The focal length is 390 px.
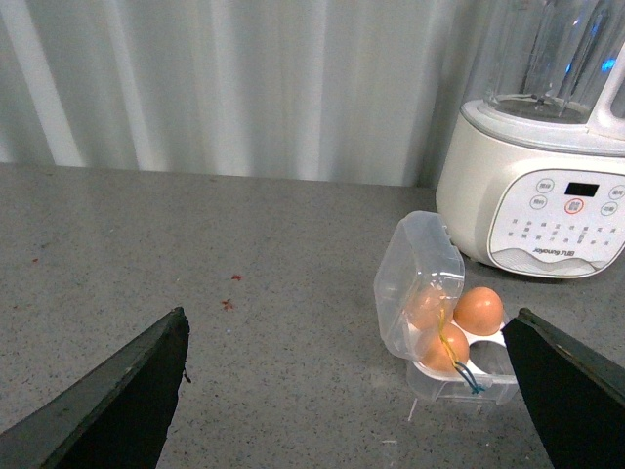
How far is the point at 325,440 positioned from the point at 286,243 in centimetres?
27.9

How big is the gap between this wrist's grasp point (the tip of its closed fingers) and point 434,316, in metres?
0.21

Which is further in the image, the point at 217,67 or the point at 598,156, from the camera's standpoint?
the point at 217,67

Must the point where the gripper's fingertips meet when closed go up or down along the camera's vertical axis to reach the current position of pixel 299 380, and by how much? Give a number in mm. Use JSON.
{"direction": "down", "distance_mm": 102}

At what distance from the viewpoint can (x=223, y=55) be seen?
61.5cm

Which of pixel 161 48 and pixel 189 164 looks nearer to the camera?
pixel 161 48

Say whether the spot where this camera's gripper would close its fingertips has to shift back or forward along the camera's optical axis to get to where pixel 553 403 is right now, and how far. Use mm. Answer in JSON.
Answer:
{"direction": "back", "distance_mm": 18}

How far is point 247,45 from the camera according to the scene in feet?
1.99

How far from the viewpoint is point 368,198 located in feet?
2.18

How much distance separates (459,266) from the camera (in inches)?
10.80

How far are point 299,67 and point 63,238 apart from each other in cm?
42.7

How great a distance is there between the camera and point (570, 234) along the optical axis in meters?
0.43

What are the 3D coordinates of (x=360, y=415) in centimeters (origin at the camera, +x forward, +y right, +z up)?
(31.6, 4.0, -14.3)

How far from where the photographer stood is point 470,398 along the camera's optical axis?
32.5cm

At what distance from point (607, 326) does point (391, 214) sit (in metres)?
0.31

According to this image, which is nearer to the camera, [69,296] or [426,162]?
[69,296]

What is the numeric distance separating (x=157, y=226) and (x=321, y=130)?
31.4cm

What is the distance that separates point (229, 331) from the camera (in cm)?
38.7

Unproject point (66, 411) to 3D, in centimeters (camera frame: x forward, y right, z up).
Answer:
(6.3, -4.0, -2.8)

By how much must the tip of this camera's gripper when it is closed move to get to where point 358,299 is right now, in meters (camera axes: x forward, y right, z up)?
(0.335, 0.044, -0.045)

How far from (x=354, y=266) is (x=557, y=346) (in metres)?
0.41

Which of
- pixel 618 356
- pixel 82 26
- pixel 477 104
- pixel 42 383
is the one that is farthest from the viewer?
pixel 82 26

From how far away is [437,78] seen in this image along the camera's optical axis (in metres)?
0.62

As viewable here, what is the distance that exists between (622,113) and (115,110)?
2.379 ft

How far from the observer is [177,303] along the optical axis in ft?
1.38

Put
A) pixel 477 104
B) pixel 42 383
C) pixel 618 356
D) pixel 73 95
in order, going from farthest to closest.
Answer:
1. pixel 73 95
2. pixel 477 104
3. pixel 618 356
4. pixel 42 383

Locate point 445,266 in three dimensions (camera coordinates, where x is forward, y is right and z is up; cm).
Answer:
(27.3, 9.4, -1.8)
